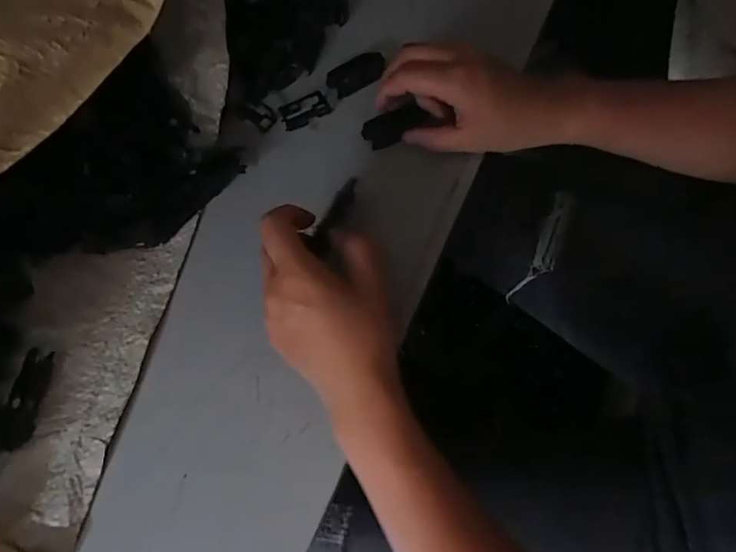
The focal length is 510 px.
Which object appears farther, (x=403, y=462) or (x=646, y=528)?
(x=646, y=528)

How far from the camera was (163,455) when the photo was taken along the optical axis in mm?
337

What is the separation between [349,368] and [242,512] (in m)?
0.13

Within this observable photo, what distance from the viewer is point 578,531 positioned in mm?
403

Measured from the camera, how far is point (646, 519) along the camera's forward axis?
393 millimetres

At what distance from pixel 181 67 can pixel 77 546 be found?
34.1cm

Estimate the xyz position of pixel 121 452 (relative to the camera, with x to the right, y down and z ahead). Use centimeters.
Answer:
(-16.3, 11.7, 33.9)

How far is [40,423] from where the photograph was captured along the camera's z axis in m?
0.35

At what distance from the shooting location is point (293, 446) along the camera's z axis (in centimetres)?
33.5

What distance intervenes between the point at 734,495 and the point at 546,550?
14.2 cm

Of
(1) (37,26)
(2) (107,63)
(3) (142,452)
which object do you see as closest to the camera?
(1) (37,26)

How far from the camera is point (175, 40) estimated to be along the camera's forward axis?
382 millimetres

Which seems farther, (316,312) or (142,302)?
(142,302)

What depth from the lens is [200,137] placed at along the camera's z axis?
400mm

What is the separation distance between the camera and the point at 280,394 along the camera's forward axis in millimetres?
345

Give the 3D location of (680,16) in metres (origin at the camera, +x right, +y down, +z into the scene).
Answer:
(0.327, -0.271, 0.532)

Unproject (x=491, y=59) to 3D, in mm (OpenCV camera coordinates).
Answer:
(84, -148, 348)

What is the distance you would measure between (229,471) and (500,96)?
0.31m

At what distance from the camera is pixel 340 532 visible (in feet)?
1.38

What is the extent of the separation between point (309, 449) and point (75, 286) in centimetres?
21.7

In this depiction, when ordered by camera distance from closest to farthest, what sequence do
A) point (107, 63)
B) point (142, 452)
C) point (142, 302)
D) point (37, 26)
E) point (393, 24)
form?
point (37, 26) → point (107, 63) → point (142, 452) → point (142, 302) → point (393, 24)

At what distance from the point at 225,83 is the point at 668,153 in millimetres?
335
